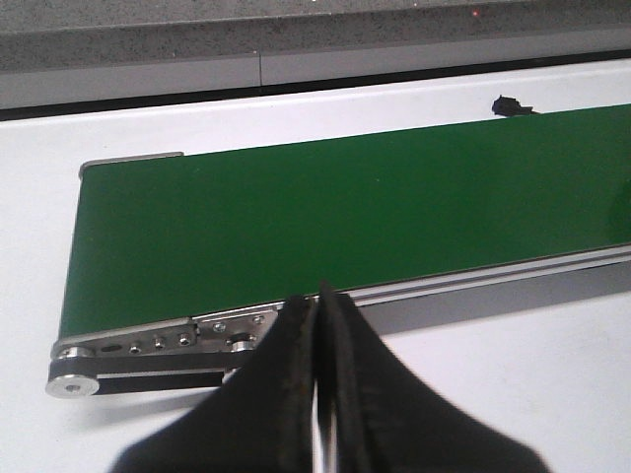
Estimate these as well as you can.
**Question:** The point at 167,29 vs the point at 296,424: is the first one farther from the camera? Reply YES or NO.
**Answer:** YES

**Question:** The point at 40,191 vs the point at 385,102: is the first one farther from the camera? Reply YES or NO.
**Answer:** NO

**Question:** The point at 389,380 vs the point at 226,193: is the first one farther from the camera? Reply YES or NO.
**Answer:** NO

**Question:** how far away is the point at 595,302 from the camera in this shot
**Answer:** About 15 inches

